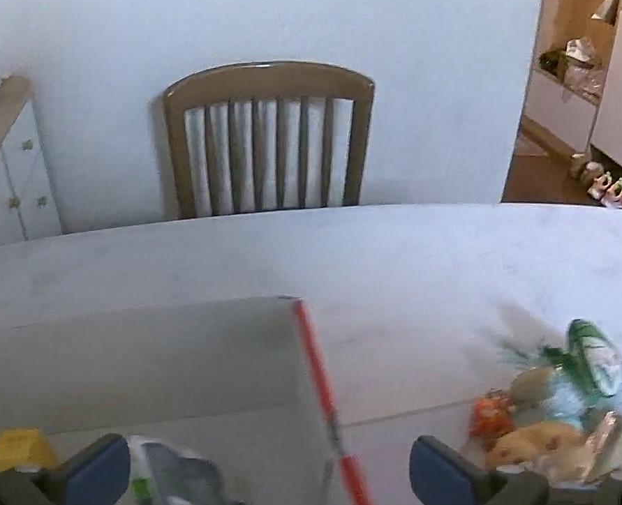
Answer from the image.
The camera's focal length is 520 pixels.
Operator: Need depth of the slatted wooden chair at pixel 267,139 from the camera. Give it in mm. A rough figure will do. Answer in JSON.
Robot: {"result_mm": 1106}
Operator: Need depth of the small yellow carton at pixel 19,448 from the camera. Give it in mm. A rough figure will do. Answer in JSON.
Robot: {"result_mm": 248}
Operator: Need depth of the open cardboard box at pixel 103,363 from the camera. Give it in mm. A rough figure will do. Answer in JSON.
Robot: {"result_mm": 306}
